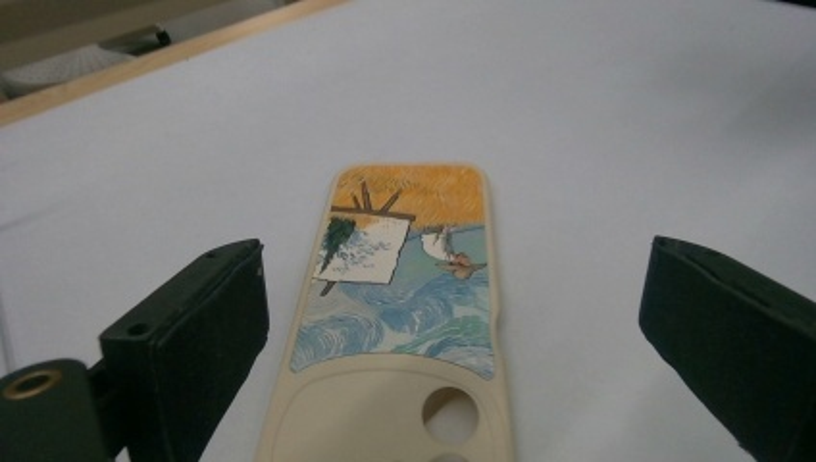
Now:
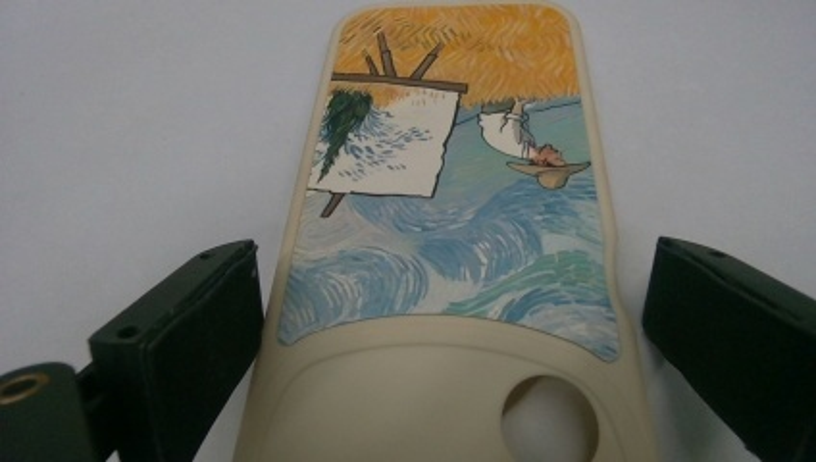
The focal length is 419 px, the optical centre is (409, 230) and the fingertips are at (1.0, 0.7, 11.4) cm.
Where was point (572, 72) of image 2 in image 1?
[480, 208]
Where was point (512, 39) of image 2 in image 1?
[445, 187]
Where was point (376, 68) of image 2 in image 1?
[359, 204]
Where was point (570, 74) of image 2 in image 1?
[479, 210]
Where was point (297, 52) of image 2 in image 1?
[308, 191]
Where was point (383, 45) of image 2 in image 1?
[365, 189]
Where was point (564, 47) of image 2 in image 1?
[477, 193]
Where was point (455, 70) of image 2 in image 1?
[408, 206]
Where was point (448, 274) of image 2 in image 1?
[396, 329]
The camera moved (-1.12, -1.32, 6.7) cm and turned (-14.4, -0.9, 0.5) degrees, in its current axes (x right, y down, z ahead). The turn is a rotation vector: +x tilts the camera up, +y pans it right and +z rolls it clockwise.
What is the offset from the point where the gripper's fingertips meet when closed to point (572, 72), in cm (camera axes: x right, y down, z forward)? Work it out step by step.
Match in image 1: (480, 208)
Lens distortion: small
Without the rotation = (480, 208) rotated by (14.4, 0.9, -0.5) degrees = (490, 98)
Parallax in x = 490 - 572 = -82 px
Pixels from centre = 490 - 409 = 81 px
Depth = (focal length * move right - pixels from centre * move ahead) / parallax = (419 * (-1.12) - 81 * 6.7) / (-82) = (-469.28 - 542.7) / (-82) = -1011.98 / (-82) = 12.3 cm
Right of the camera = (x - centre x) * depth / focal length = (572 - 409) * 12.3 / 419 = 4.8 cm
Down from the camera = (y - centre y) * depth / focal length = (72 - 230) * 12.3 / 419 = -4.6 cm
From the fingertips = (right, down, depth) - fingertips = (4.8, -4.6, 12.3) - (1.0, 0.7, 11.4) = (3.8, -5.3, 0.9) cm
Between the fingers? no
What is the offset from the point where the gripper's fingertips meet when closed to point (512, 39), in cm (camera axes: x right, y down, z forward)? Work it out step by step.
Match in image 1: (445, 187)
Lens distortion: small
Without the rotation = (445, 187) rotated by (14.4, 0.9, -0.5) degrees = (453, 75)
Parallax in x = 453 - 512 = -59 px
Pixels from centre = 453 - 409 = 44 px
Depth = (focal length * move right - pixels from centre * move ahead) / parallax = (419 * (-1.12) - 44 * 6.7) / (-59) = (-469.28 - 294.8) / (-59) = -764.08 / (-59) = 13.0 cm
Right of the camera = (x - centre x) * depth / focal length = (512 - 409) * 13.0 / 419 = 3.2 cm
Down from the camera = (y - centre y) * depth / focal length = (39 - 230) * 13.0 / 419 = -5.9 cm
From the fingertips = (right, down, depth) - fingertips = (3.2, -5.9, 13.0) - (1.0, 0.7, 11.4) = (2.2, -6.6, 1.6) cm
Between the fingers? no
